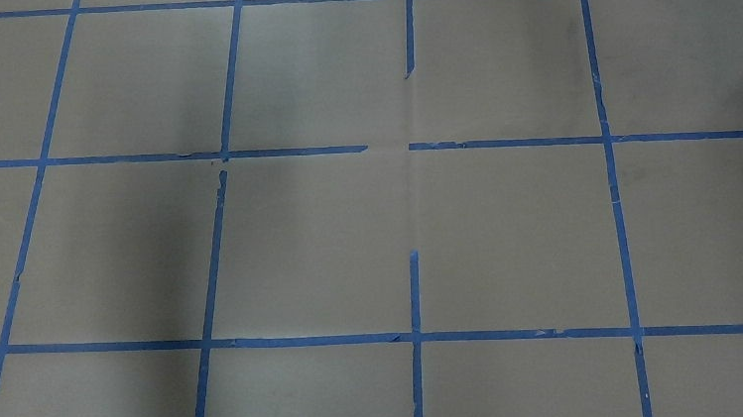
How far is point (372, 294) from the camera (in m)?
0.81
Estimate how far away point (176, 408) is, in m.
0.77
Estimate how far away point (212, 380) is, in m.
0.78
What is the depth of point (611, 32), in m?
0.94
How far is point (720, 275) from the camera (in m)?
0.80
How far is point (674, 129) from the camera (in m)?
0.87
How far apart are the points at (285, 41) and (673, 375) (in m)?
0.64
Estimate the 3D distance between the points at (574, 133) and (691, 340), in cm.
27.7
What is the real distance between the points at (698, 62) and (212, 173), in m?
0.65
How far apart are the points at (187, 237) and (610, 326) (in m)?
0.51
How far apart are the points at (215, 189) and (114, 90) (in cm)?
21.7
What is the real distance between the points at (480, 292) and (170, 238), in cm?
38.4
